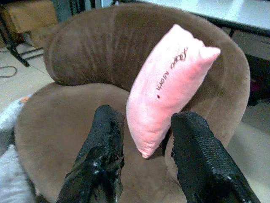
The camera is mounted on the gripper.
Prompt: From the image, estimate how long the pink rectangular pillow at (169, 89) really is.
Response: 35.2 cm

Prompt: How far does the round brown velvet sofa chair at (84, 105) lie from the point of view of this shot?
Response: 71.6 cm

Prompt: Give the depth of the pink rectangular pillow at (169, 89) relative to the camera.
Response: 44.1 cm

